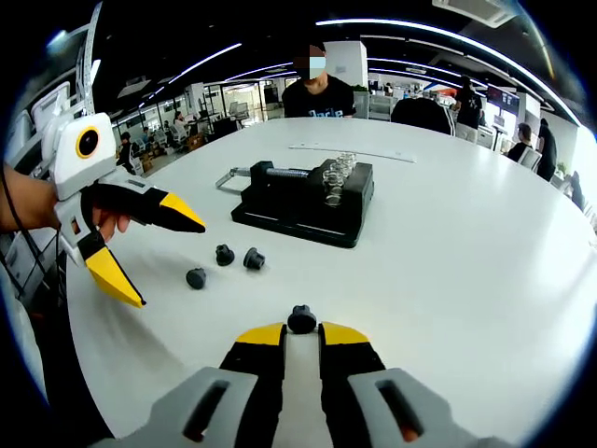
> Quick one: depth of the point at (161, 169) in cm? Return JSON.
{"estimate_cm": 51.8}
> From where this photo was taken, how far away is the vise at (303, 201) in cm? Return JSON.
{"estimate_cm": 20.6}
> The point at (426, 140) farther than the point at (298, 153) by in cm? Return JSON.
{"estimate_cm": 9.7}
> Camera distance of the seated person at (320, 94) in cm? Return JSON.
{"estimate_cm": 89.3}
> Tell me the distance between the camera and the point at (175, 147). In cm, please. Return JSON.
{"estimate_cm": 381.9}
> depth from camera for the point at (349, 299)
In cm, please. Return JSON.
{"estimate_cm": 13.9}
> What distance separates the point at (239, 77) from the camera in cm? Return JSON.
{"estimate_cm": 423.6}
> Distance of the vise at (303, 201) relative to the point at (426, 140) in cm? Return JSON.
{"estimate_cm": 58.3}
